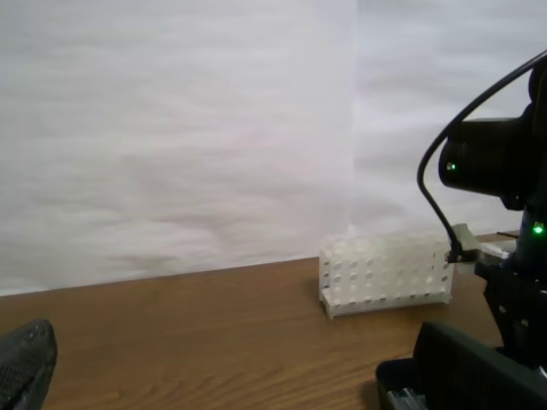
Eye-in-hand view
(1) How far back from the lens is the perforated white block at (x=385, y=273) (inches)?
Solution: 20.9 inches
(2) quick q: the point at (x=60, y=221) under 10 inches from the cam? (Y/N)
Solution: N
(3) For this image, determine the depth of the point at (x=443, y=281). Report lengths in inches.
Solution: 21.7 inches
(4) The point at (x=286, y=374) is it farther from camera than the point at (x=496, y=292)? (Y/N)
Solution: Y
